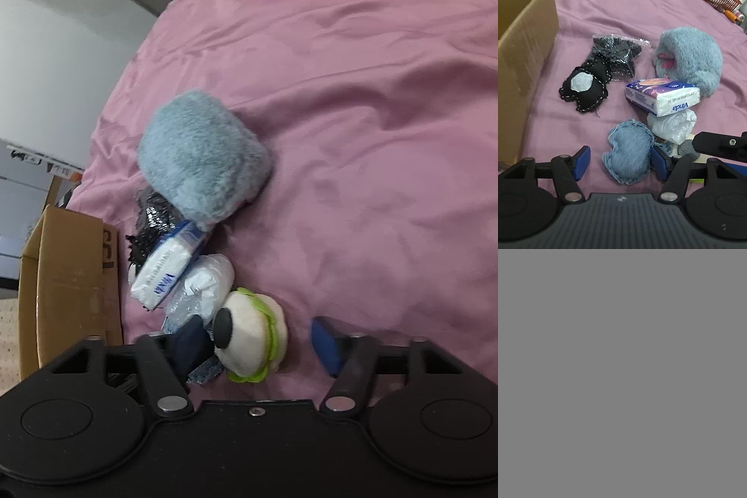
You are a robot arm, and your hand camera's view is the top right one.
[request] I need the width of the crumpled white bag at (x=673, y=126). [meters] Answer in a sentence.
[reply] Edge to edge, the crumpled white bag at (x=673, y=126) spans 0.026 meters.
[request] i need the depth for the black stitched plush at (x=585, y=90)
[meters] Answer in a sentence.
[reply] Measured from the camera, the black stitched plush at (x=585, y=90) is 0.166 meters away.
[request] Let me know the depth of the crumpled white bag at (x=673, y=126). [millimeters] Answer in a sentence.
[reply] The crumpled white bag at (x=673, y=126) lies at roughly 138 millimeters from the camera.
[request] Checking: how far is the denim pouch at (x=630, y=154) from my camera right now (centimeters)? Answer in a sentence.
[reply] From the viewpoint of this photo, the denim pouch at (x=630, y=154) is 14.1 centimeters away.
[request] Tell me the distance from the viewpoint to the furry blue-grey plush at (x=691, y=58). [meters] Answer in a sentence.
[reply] Measured from the camera, the furry blue-grey plush at (x=691, y=58) is 0.154 meters away.
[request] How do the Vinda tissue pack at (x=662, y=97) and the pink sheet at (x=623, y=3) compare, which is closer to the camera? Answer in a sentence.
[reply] Checking the Vinda tissue pack at (x=662, y=97) against the pink sheet at (x=623, y=3), the one with less depth is the Vinda tissue pack.
